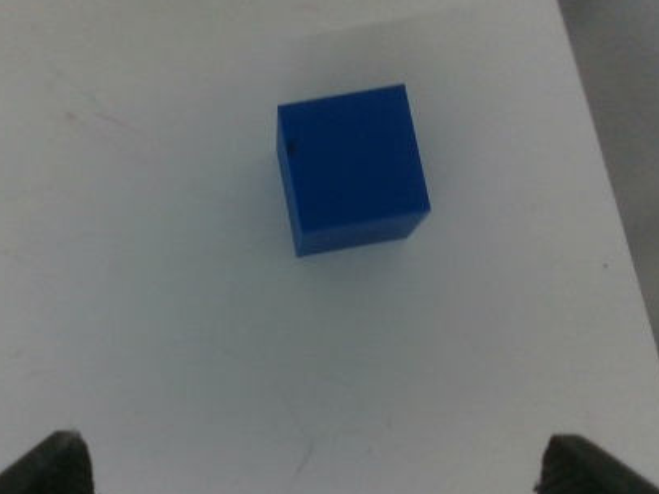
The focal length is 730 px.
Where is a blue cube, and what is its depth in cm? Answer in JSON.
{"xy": [348, 147], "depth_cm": 27.0}
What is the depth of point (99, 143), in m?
0.322
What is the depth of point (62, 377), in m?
0.305
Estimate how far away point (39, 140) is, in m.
0.322
